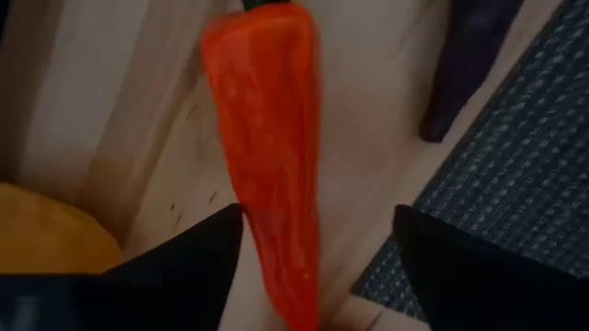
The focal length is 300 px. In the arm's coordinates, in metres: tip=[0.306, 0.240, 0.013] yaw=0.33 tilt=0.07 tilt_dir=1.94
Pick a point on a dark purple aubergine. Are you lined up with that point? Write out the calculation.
Dark purple aubergine: at (481, 17)
Spot straight below the gripper: (320, 199)
Offset right in the picture ≈ 0.045 m
Offset up in the picture ≈ 0.067 m
Picture right, in the arm's axes = (cos(yaw), sin(yaw)) = (cos(0.33), sin(0.33)) = (0.946, 0.324)
Picture up, in the arm's axes = (-sin(yaw), cos(yaw)) = (-0.324, 0.946)
Move = offset right × picture right + offset up × picture up = 0.045 × (0.946, 0.324) + 0.067 × (-0.324, 0.946) = (0.021, 0.078) m
New position = tip + move = (0.306, 0.240) + (0.021, 0.078) = (0.327, 0.318) m
Length of the move = √(0.021² + 0.078²) = 0.081 m
Lined up (within 0.02 m)? 0.081 ≥ 0.02, so no
